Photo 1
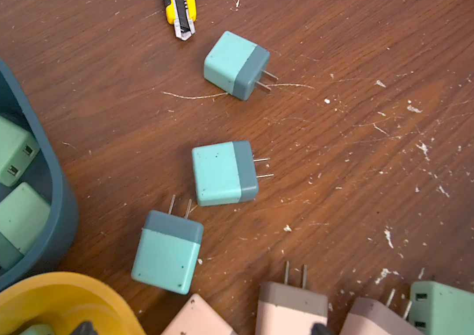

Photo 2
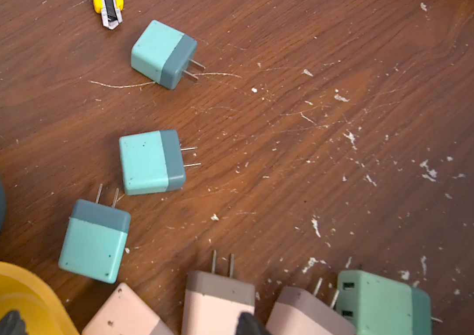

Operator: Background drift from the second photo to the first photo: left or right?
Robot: Right
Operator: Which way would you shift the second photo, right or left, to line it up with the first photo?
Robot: Right
